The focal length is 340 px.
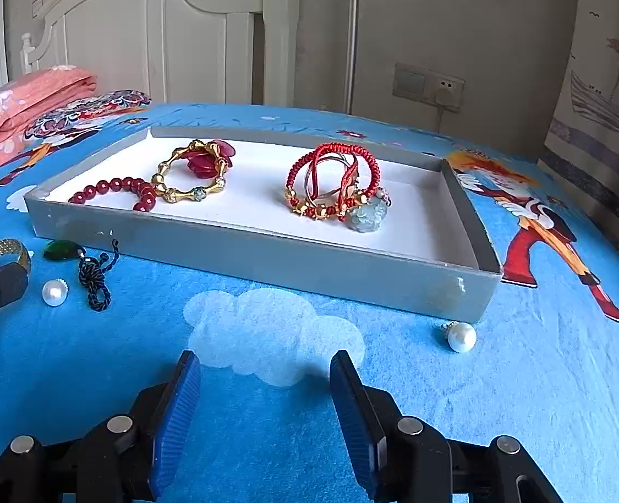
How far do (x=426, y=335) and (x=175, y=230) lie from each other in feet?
0.431

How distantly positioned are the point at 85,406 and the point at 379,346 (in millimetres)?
125

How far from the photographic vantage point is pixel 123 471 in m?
0.054

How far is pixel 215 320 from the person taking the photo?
5.76 inches

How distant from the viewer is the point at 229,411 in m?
0.110

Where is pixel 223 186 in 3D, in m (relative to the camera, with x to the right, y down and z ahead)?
(-0.063, -0.049, 0.244)

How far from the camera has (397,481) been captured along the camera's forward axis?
2.45 inches

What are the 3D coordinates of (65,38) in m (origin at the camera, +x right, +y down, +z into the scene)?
(-0.995, -0.961, 0.962)

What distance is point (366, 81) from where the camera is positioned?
2.577ft

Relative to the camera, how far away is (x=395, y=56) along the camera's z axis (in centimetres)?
72.5

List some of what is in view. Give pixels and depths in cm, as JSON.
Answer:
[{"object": "green pendant", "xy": [60, 249], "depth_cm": 17.0}, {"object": "pearl", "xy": [54, 293], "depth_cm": 13.5}]

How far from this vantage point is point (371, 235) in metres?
0.214

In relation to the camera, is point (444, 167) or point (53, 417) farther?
point (444, 167)

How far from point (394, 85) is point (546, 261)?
685mm

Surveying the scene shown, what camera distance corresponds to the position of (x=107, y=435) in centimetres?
6.1

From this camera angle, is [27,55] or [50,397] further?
[27,55]

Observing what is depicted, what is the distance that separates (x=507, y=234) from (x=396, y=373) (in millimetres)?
186

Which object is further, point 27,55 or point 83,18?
point 27,55
